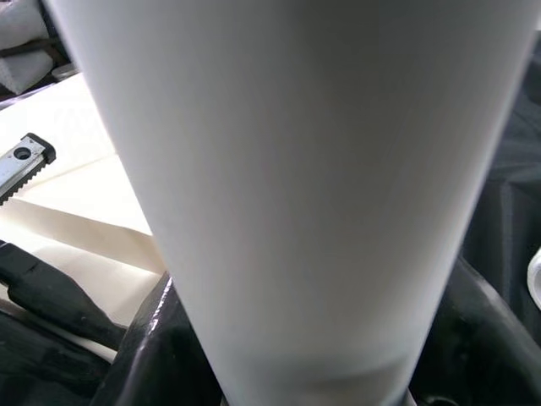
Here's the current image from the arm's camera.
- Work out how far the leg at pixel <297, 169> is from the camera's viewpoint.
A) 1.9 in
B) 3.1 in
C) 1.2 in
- A) 1.9 in
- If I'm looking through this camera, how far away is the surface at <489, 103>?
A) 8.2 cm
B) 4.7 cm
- B) 4.7 cm
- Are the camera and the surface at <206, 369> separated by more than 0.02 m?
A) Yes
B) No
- A) Yes
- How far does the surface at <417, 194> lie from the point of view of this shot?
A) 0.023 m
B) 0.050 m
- B) 0.050 m
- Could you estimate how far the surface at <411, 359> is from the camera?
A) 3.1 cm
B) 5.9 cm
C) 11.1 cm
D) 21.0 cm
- B) 5.9 cm
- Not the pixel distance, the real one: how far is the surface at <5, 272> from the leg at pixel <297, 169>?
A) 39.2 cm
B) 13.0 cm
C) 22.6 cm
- B) 13.0 cm
